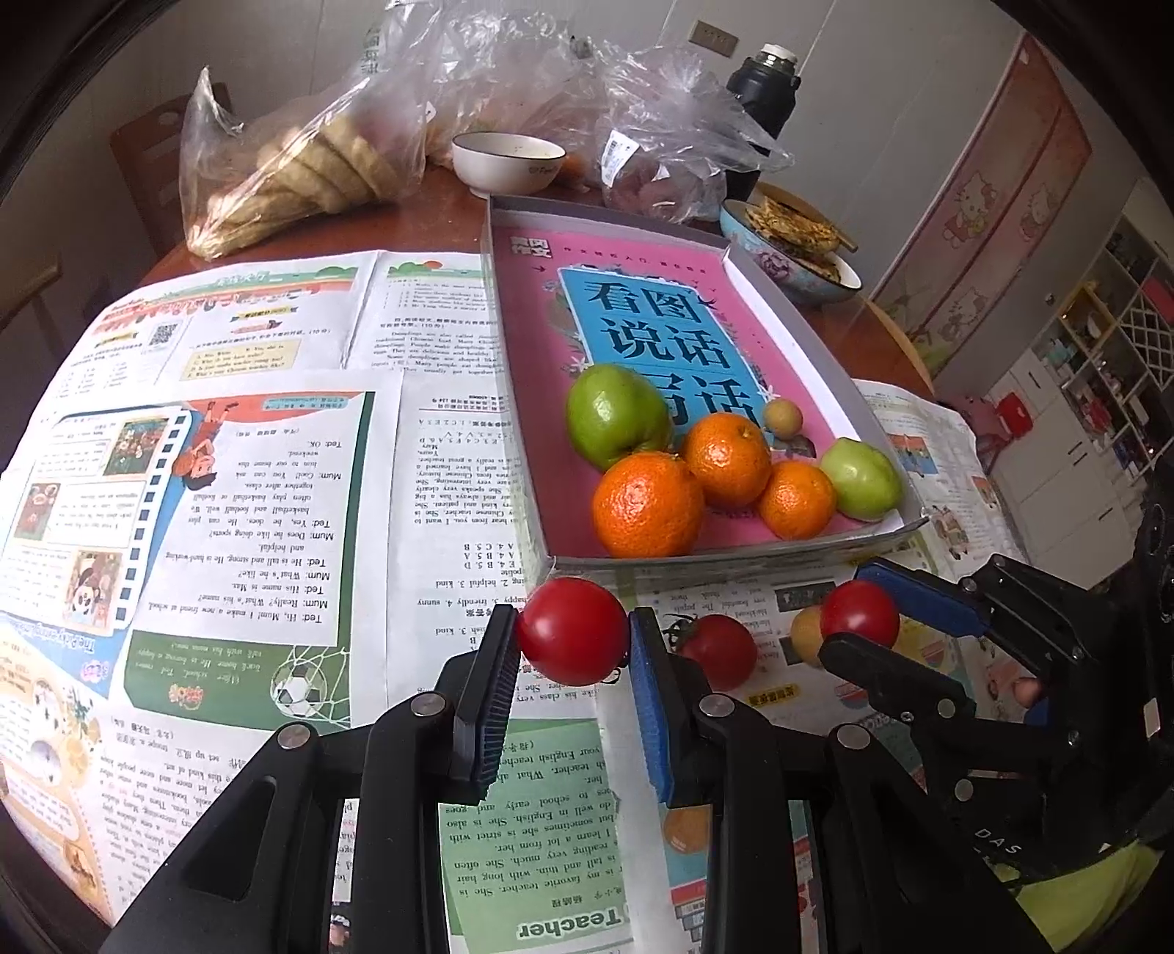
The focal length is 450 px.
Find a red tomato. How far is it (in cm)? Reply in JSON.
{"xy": [572, 627], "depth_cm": 10.9}
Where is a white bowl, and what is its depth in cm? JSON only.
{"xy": [507, 164], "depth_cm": 31.8}
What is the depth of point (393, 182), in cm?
30.2
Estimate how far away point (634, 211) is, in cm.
40.8
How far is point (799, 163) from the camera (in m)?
0.930
